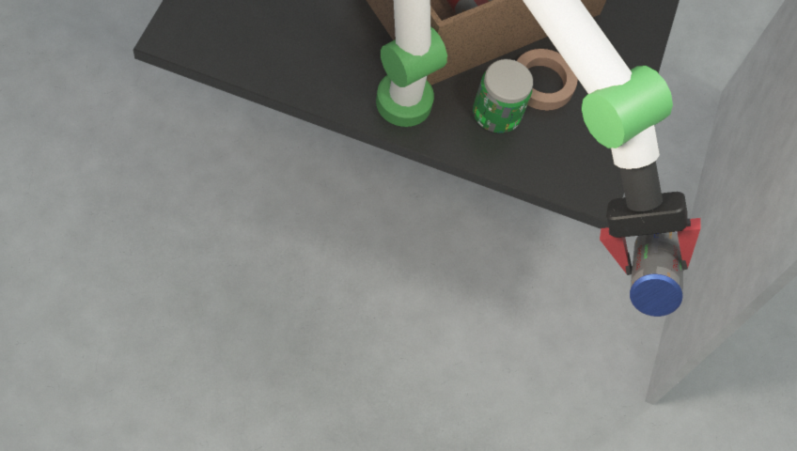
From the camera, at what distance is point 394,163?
246.7cm

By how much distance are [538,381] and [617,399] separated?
17.8 centimetres

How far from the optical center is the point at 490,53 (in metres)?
1.831

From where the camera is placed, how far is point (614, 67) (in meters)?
1.245

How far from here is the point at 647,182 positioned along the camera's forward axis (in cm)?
129.1

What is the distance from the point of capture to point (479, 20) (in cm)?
171.2

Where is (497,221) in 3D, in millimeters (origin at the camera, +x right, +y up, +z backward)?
(231, 10, -2428)

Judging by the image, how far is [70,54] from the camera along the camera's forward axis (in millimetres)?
2502

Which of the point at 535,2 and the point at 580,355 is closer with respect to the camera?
the point at 535,2

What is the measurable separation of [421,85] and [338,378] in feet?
2.521

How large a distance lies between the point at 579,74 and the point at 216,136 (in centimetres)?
134.5

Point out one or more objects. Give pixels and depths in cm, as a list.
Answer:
- can [657,274]: 131.4 cm

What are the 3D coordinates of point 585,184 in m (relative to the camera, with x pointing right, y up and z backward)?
(0.315, 0.069, -1.760)

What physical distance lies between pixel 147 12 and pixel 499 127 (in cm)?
119.5

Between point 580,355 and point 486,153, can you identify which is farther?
point 580,355

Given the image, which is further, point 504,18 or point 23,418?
point 23,418

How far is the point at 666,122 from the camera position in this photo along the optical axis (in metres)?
2.611

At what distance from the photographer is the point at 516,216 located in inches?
96.04
